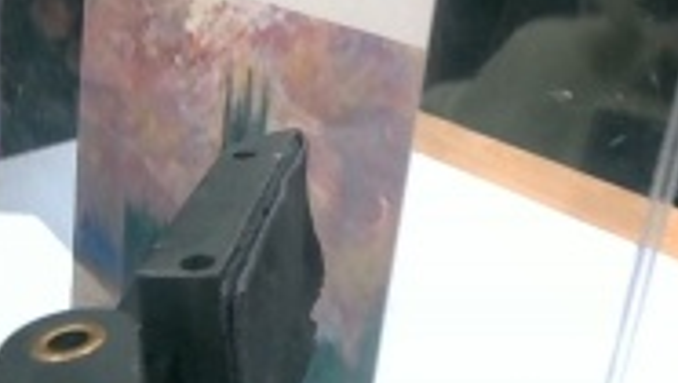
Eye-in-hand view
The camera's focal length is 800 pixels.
Next: depth of the point at (315,78) minus depth of the point at (238,373).
A: 37.2 centimetres
B: 13.3 centimetres
C: 22.2 centimetres
D: 8.0 centimetres
Answer: D
Give the 3D distance separating the point at (275,220) and the point at (260,282). Give it in centimeters.
Answer: 0.9 centimetres
What is the distance between the camera and the point at (191,381)?
A: 7.3 centimetres
B: 70.1 centimetres
C: 15.5 centimetres
D: 32.9 centimetres
Answer: A
